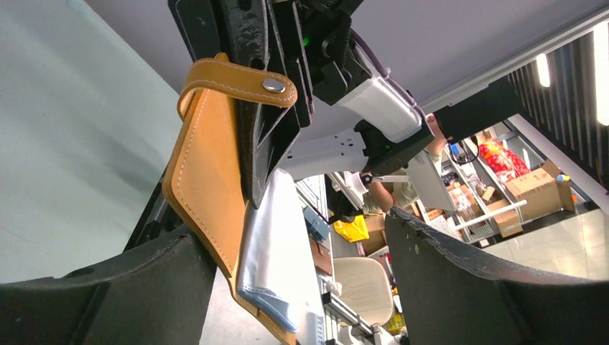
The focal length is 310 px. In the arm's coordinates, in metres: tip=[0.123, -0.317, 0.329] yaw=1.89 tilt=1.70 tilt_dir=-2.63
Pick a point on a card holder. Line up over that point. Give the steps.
Card holder: pixel (202, 180)
Going straight down, the gripper lands at: (243, 242)
Offset right in the image ≈ -0.045 m
Offset up in the image ≈ -0.008 m (as if seen from straight overhead; perspective puts the point's pixel above the landing spot)
Image right, in the arm's axes = (cos(yaw), sin(yaw)) = (cos(1.89), sin(1.89)) = (-0.314, 0.949)
Image up, in the arm's axes = (-sin(yaw), cos(yaw)) = (-0.949, -0.314)
Move = offset right × image right + offset up × image up = -0.045 × (-0.314, 0.949) + (-0.008) × (-0.949, -0.314) = (0.022, -0.040) m
Target = tip + move = (0.123, -0.317) + (0.022, -0.040) = (0.145, -0.357) m
Distance to move = √(0.022² + (-0.040)²) = 0.046 m
Lined up to begin with (within 0.02 m)? 0.046 ≥ 0.02, so no
